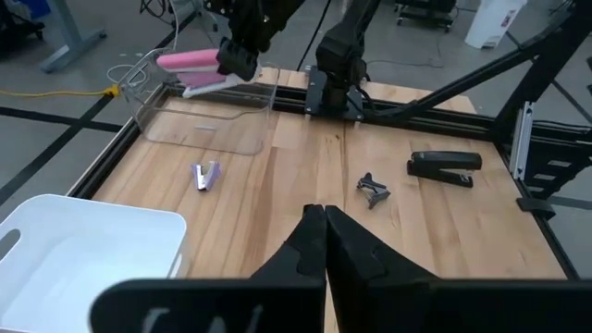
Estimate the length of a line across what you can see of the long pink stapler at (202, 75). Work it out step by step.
True span ≈ 6.0 cm
Edges: (196, 51), (206, 91)
Span in pixels = √((206 − 196)² + (91 − 51)²) = 41 px
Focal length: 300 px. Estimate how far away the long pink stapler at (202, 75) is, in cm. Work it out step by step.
Depth = focal length × true span ÷ span in pixels = 300 × 6.0 ÷ 41 = 43.9 cm
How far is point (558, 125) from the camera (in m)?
0.701
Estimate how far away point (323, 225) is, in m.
0.087
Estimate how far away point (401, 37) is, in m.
3.184
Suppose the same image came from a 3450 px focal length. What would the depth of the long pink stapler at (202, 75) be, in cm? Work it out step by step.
Depth = focal length × true span ÷ span in pixels = 3450 × 6.0 ÷ 41 = 504.9 cm
